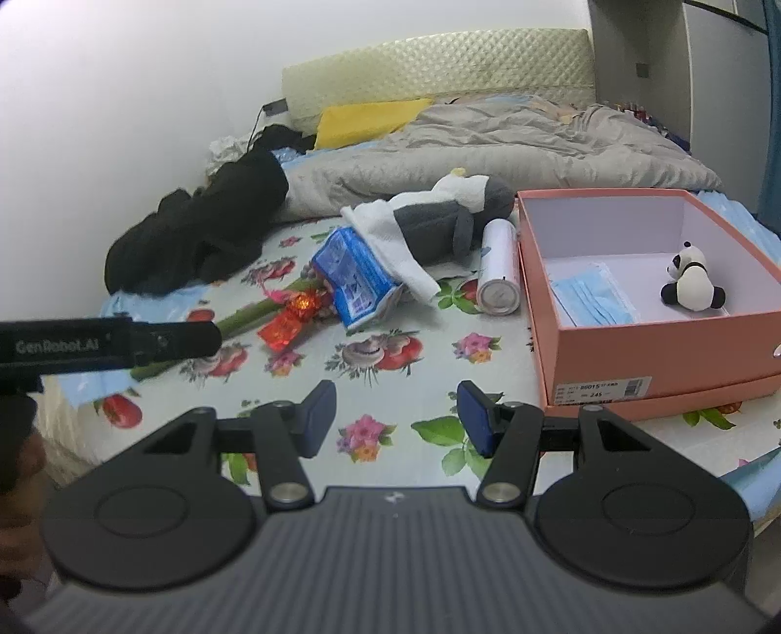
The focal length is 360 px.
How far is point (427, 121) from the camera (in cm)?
125.9
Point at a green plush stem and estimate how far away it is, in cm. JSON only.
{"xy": [244, 317], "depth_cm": 55.6}
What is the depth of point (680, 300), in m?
0.382
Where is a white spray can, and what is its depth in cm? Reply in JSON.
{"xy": [498, 273], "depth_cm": 46.1}
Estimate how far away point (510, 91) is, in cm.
172.0
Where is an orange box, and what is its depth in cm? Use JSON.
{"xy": [649, 342], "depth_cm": 23.7}
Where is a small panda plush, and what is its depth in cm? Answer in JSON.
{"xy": [691, 286], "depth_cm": 36.4}
